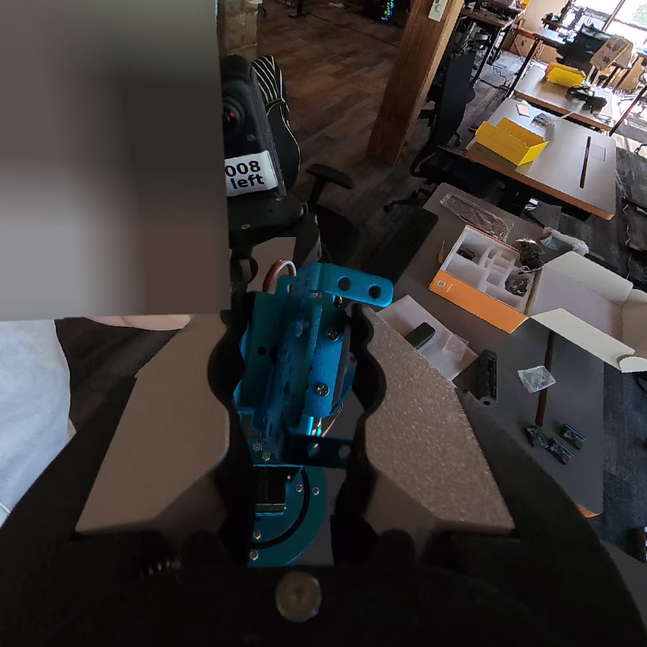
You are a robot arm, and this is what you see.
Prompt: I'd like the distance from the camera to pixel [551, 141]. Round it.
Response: 92 in

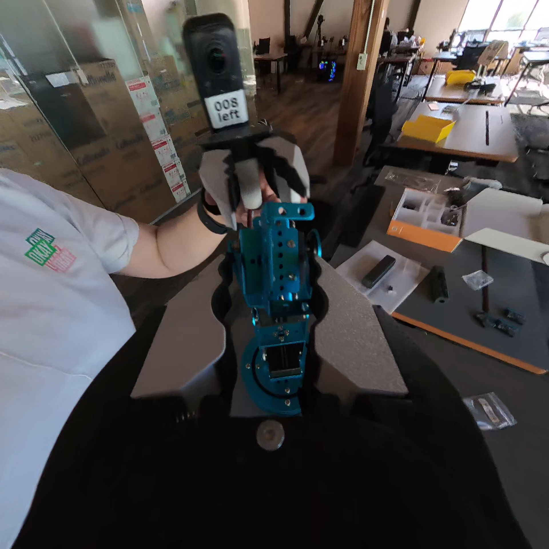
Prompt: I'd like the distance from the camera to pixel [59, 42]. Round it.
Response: 61 in

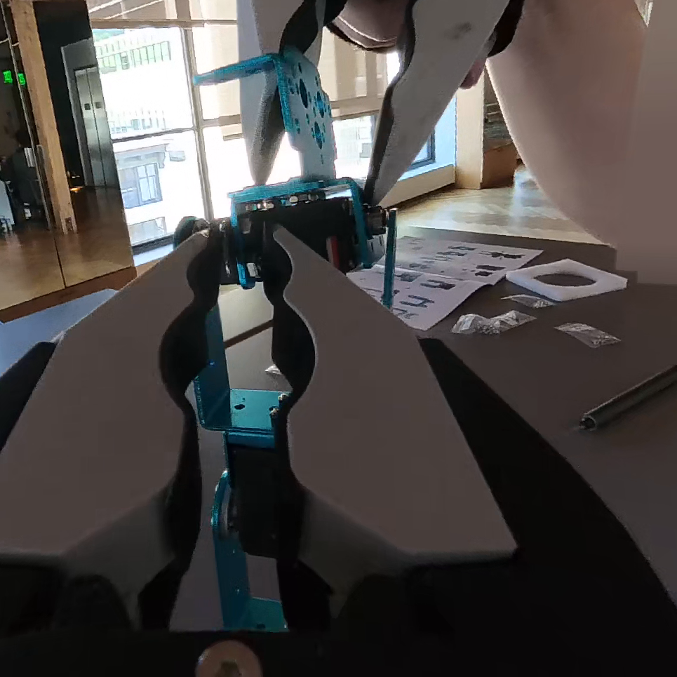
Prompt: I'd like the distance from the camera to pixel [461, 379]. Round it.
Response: 4 in

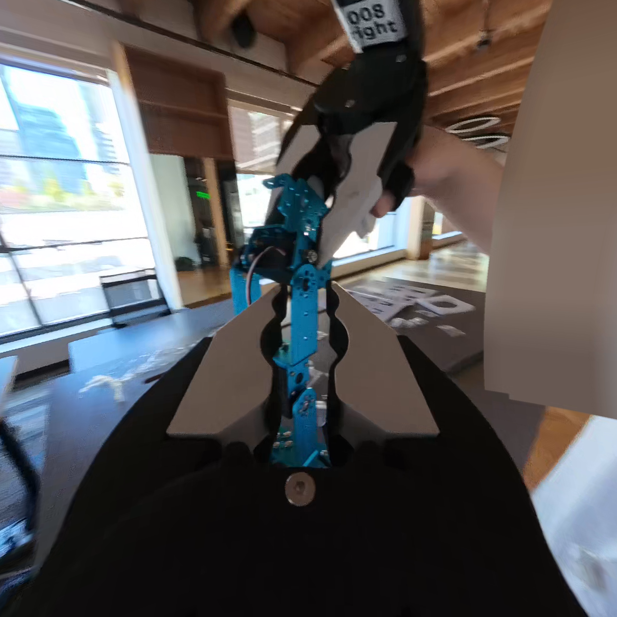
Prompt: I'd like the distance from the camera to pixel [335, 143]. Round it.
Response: 8 in

